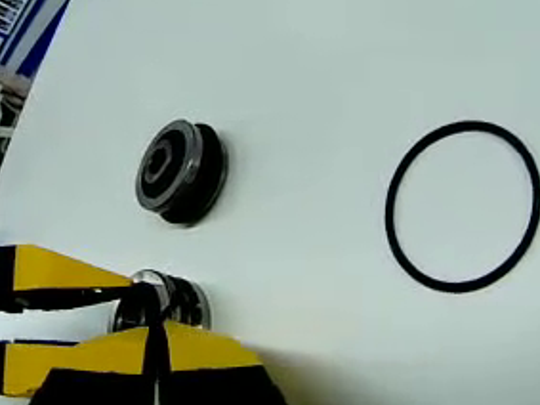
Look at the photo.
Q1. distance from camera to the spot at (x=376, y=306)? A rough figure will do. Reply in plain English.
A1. Relative to the camera, the spot at (x=376, y=306) sits at a depth of 0.10 m.

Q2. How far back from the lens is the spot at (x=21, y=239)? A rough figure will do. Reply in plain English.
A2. The range from the camera to the spot at (x=21, y=239) is 0.35 m.

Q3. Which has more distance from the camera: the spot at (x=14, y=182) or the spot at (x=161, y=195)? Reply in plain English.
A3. Ranking the spot at (x=161, y=195) and the spot at (x=14, y=182) by depth, the farther comes out as the spot at (x=14, y=182).

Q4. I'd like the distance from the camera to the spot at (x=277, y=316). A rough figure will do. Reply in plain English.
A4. Measured from the camera, the spot at (x=277, y=316) is 0.12 m away.

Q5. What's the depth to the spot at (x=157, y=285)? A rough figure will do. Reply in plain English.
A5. The z-distance from the camera to the spot at (x=157, y=285) is 0.14 m.

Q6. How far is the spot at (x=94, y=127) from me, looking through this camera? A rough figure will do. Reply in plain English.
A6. In this image, the depth of the spot at (x=94, y=127) is roughly 0.30 m.

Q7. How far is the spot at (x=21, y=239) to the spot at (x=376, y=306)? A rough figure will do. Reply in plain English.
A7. The 3D distance between the spot at (x=21, y=239) and the spot at (x=376, y=306) comes to 0.37 m.

